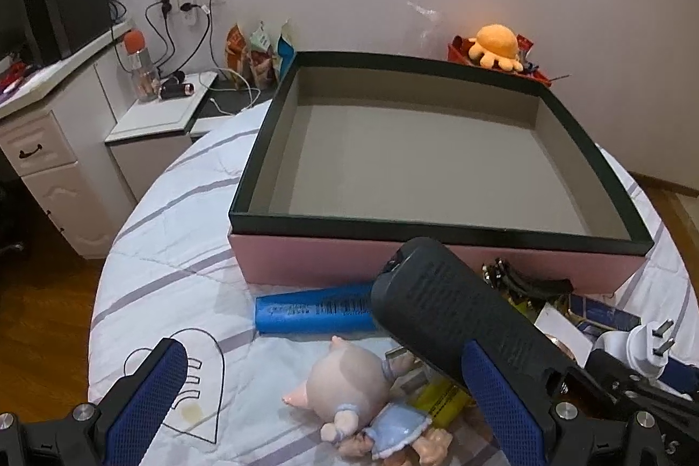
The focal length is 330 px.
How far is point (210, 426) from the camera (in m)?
0.15
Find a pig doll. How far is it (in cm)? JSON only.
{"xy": [348, 385], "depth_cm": 13.3}
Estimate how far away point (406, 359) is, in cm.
14.5
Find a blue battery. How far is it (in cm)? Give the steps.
Position in the image: (339, 309)
Opposite edges: (312, 290), (316, 333)
Size in the image = √((316 - 312)² + (333 - 290)²) = 43 px
Actual size ≈ 2.4 cm
Distance = focal length × actual size / size in the image = 330 × 2.4 / 43 = 18.4 cm
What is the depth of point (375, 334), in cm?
17.9
